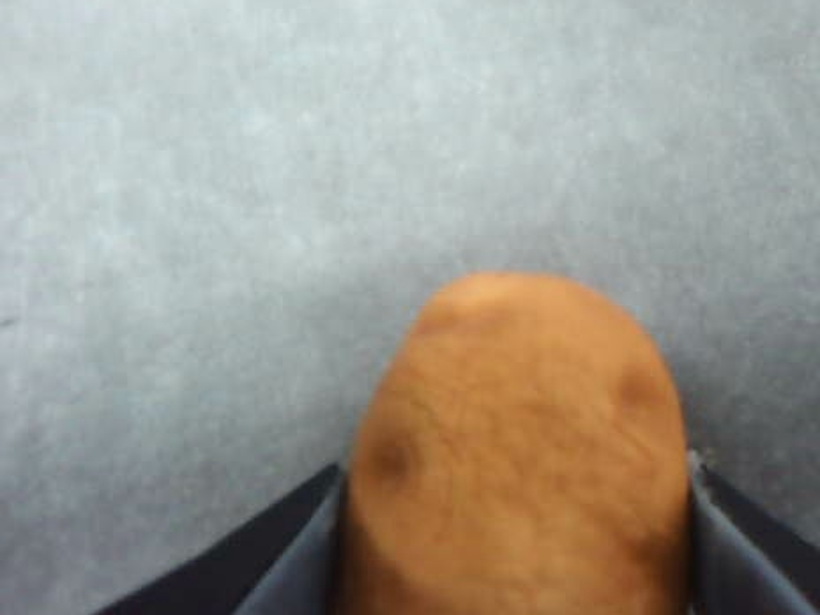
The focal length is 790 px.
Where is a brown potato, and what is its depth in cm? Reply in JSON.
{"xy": [515, 527], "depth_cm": 9.6}
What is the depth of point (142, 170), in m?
0.213
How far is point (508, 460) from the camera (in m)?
0.101
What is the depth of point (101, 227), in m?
0.206
